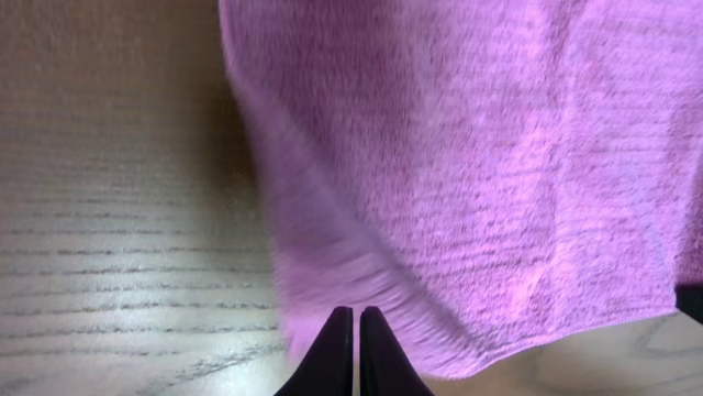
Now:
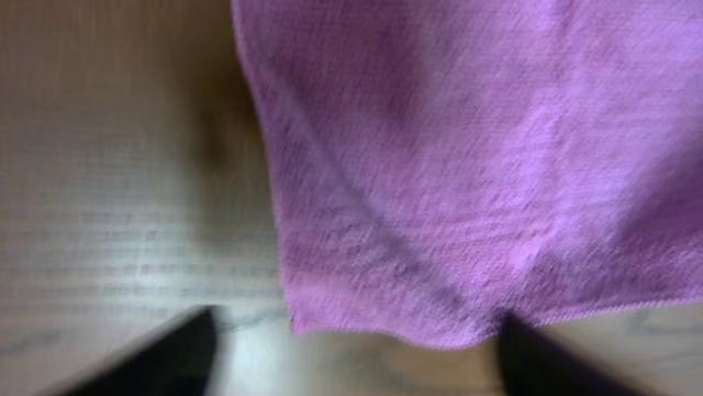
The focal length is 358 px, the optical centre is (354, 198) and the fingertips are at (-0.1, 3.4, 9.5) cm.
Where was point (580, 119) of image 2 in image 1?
[575, 144]
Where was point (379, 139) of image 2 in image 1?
[372, 163]
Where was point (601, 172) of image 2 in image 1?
[595, 197]
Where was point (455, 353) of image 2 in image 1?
[457, 384]
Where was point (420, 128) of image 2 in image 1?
[413, 152]
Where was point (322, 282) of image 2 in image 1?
[322, 311]
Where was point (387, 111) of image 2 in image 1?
[378, 136]
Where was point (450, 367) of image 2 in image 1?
out of view
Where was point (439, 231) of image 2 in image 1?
[435, 259]
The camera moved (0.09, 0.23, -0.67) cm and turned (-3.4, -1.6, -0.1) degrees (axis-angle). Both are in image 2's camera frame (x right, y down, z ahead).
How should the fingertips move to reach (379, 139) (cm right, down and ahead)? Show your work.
Same point in image 1: (372, 163)
Lens distortion: small
With the camera's turn undone = (372, 163) rotated by (3.4, 1.6, 0.1) degrees = (382, 141)
Shift in x = 382 - 379 = 3 px, too small to triangulate
Estimated depth ≈ 15.5 cm
Right of the camera = (x - centre x) · depth / focal length = (379 - 354) · 15.5 / 358 = 1.1 cm
Down from the camera = (y - centre y) · depth / focal length = (139 - 198) · 15.5 / 358 = -2.6 cm
From the fingertips = (right, down, depth) - fingertips = (1.1, -2.6, 15.5) - (-0.1, 3.4, 9.5) = (1.2, -6.0, 6.0) cm
Between the fingers? no
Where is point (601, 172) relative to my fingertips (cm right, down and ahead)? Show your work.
Same point in image 1: (595, 197)
Lens distortion: small
With the camera's turn undone = (595, 197) rotated by (3.4, 1.6, 0.1) degrees = (610, 176)
Shift in x = 610 - 601 = 9 px, too small to triangulate
Estimated depth ≈ 19.7 cm
Right of the camera ≈ 13.8 cm
Down from the camera ≈ -1.5 cm
From the fingertips = (right, down, depth) - fingertips = (13.8, -1.5, 19.7) - (-0.1, 3.4, 9.5) = (13.9, -4.9, 10.2) cm
Between the fingers? no
